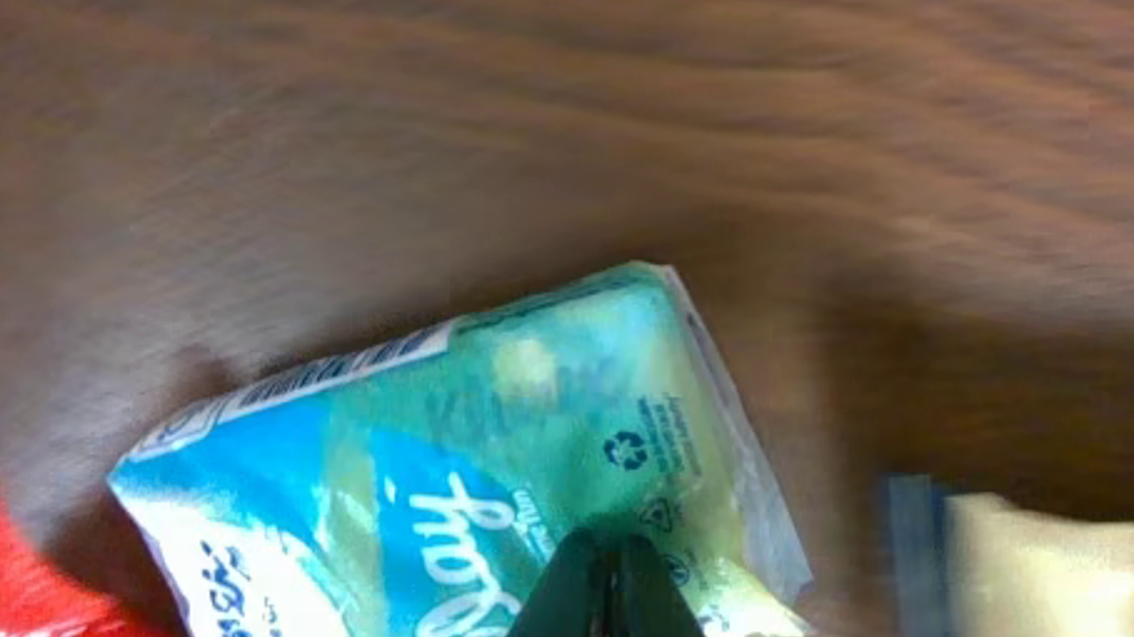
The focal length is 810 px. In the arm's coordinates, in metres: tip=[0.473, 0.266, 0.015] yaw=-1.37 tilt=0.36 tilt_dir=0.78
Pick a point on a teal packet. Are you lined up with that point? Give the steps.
Teal packet: pixel (355, 495)
Where the gripper would land: (631, 503)
Gap right in the picture ≈ -0.027 m
Gap up in the picture ≈ 0.011 m
Picture right, in the arm's axes = (cos(yaw), sin(yaw)) = (cos(-1.37), sin(-1.37)) = (0.199, -0.980)
Picture up, in the arm's axes = (-sin(yaw), cos(yaw)) = (0.980, 0.199)
Move = gap right * picture right + gap up * picture up = -0.027 * (0.199, -0.980) + 0.011 * (0.980, 0.199) = (0.005, 0.029) m
Target = tip + move = (0.473, 0.266) + (0.005, 0.029) = (0.478, 0.295) m
Distance to move = sqrt(0.005^2 + 0.029^2) = 0.029 m
Lined up (within 0.02 m)? 0.029 >= 0.02, so no
